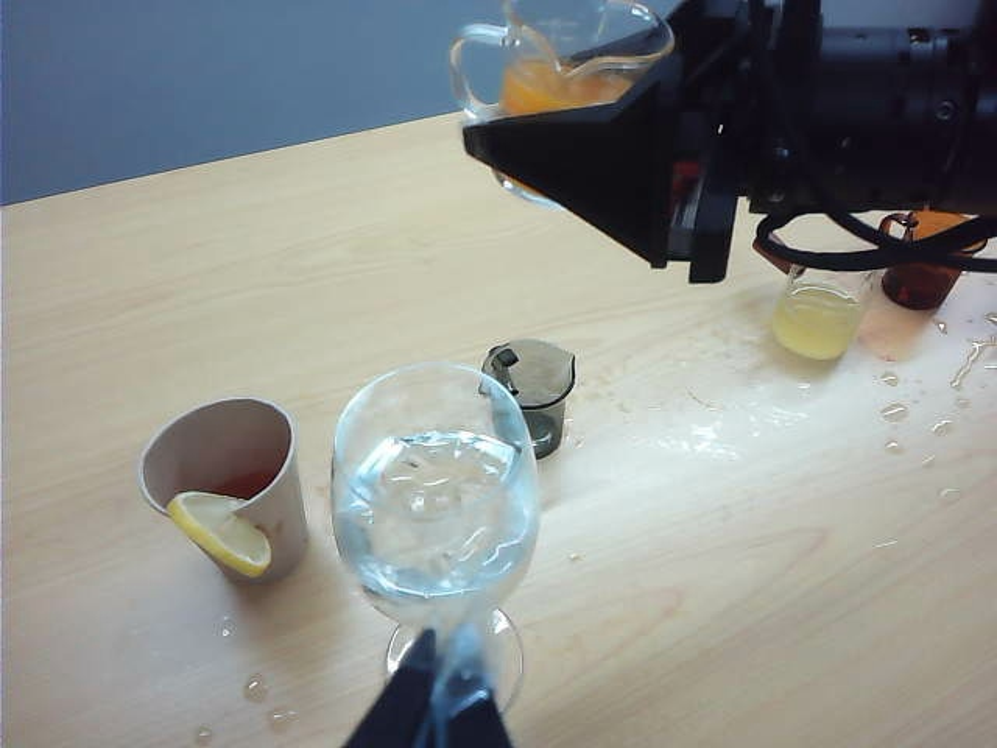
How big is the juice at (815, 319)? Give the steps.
True span ≈ 5.4 cm
Edge pixels: (799, 355), (830, 286)
Span in the image = sqrt((830 - 799)^2 + (355 - 286)^2) = 76 px
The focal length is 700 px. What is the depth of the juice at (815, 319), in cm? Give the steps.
Depth = focal length * true span / span in the image = 700 * 5.4 / 76 = 49.7 cm
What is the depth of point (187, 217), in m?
0.643
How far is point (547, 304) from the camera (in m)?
0.572
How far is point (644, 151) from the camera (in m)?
0.220
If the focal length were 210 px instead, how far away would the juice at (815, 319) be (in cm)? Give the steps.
Depth = focal length * true span / span in the image = 210 * 5.4 / 76 = 14.9 cm
